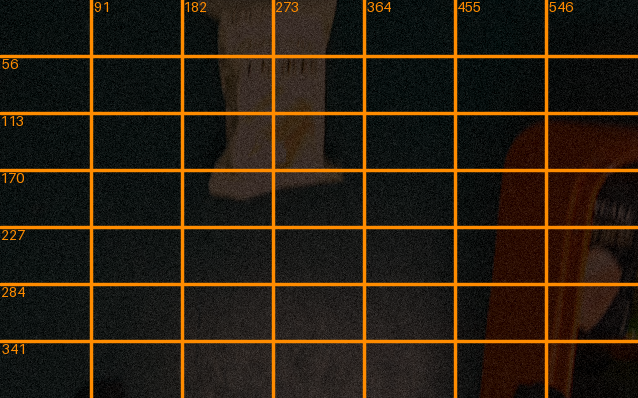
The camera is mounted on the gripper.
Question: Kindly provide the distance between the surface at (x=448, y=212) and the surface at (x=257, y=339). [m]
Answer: 0.10

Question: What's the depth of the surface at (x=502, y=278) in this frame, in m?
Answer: 0.24

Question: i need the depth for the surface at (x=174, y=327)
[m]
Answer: 0.24

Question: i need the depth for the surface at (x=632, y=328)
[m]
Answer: 0.25

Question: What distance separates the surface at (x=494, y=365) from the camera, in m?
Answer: 0.25

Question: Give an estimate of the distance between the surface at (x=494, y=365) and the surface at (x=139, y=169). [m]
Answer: 0.17

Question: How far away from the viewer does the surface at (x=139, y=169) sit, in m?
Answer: 0.23

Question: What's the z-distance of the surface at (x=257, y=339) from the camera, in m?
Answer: 0.25

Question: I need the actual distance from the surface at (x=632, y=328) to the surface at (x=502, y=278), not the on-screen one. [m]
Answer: 0.06

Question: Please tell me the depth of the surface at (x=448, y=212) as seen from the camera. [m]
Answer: 0.25

